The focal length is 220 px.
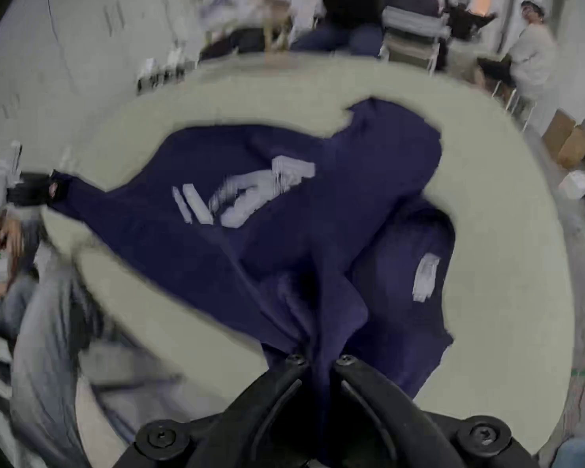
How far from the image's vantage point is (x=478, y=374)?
0.160 meters

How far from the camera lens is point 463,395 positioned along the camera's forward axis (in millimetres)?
152

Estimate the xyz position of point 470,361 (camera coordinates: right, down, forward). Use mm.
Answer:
(199, 146, 171)

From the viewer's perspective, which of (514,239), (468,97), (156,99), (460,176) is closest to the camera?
(514,239)

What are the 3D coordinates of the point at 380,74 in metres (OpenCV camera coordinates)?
(0.293, -0.578, 0.633)

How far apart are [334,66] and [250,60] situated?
47.9cm

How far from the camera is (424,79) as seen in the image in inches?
24.31

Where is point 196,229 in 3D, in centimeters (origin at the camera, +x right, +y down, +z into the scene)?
(-12.5, -0.7, 28.0)

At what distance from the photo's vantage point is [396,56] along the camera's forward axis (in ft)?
4.459

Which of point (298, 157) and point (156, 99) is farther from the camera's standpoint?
point (156, 99)

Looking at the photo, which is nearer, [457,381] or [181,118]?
[457,381]

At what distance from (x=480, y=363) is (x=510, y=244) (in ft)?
0.652

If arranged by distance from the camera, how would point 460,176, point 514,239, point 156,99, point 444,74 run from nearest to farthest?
1. point 514,239
2. point 460,176
3. point 156,99
4. point 444,74

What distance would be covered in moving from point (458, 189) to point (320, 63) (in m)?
0.774

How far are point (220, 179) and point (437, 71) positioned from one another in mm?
2566

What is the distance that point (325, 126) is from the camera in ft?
1.432

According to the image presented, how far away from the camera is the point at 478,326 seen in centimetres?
19.0

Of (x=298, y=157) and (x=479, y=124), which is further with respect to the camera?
(x=479, y=124)

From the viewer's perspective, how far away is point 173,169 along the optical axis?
36.1 centimetres

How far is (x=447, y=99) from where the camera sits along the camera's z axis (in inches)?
20.13

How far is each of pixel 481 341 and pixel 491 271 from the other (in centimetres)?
10.4

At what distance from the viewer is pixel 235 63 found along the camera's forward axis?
0.901 metres

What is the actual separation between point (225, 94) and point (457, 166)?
689 millimetres
